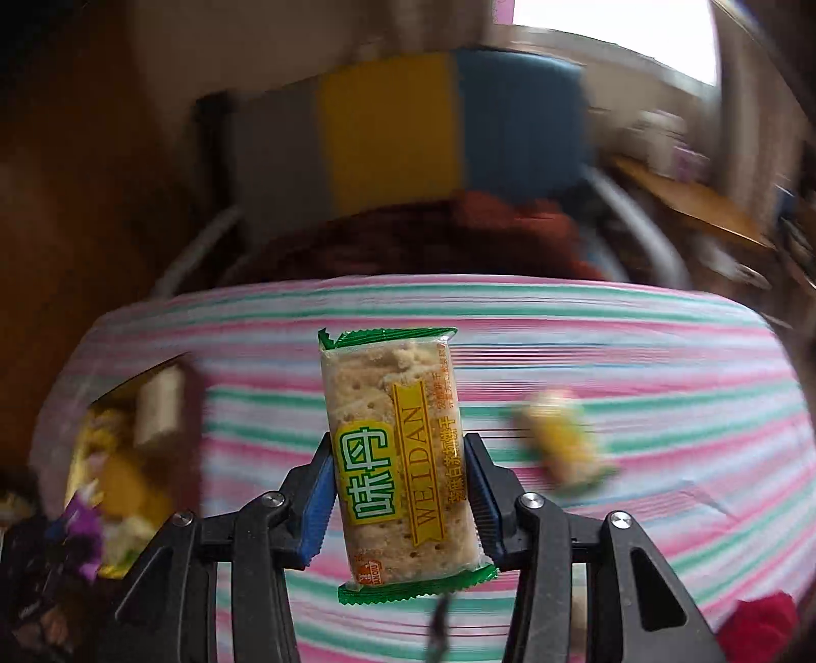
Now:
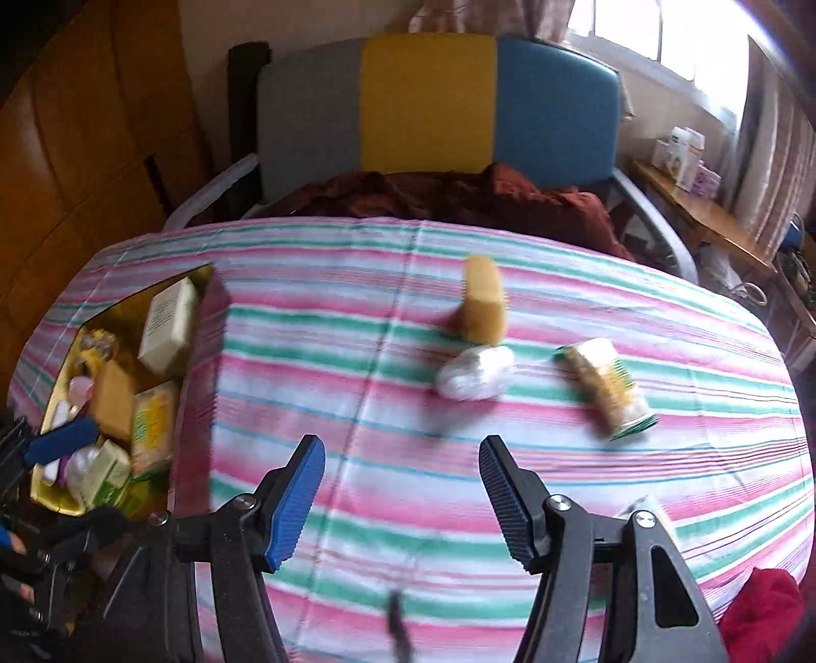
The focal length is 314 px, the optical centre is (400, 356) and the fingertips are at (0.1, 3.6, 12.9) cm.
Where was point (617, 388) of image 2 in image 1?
[574, 443]
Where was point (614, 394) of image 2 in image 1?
[571, 450]
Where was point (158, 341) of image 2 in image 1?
[149, 432]
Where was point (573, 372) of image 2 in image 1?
[529, 430]
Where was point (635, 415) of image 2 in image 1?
[592, 470]
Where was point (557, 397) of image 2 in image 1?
[511, 459]
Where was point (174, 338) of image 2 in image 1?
[161, 427]
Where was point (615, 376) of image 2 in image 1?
[570, 431]
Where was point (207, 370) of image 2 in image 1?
[195, 454]
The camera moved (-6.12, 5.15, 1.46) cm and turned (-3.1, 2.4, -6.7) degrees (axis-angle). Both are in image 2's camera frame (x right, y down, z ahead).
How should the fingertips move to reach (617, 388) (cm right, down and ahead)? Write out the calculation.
Match in image 1: (574, 443)
Lens distortion: too large to triangulate
Depth ≈ 22.7 cm
Right of the camera ≈ 19.0 cm
Down from the camera ≈ 2.9 cm
Offset = (right, down, depth) - fingertips = (19.0, 2.9, 22.7) - (0.1, 3.6, 12.9) = (18.9, -0.7, 9.8) cm
Is that point where the fingertips would close? no
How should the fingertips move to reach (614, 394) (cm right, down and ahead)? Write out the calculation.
Match in image 1: (571, 450)
Lens distortion: too large to triangulate
Depth ≈ 22.5 cm
Right of the camera ≈ 18.5 cm
Down from the camera ≈ 3.3 cm
Offset = (right, down, depth) - fingertips = (18.5, 3.3, 22.5) - (0.1, 3.6, 12.9) = (18.4, -0.3, 9.6) cm
Is that point where the fingertips would close? no
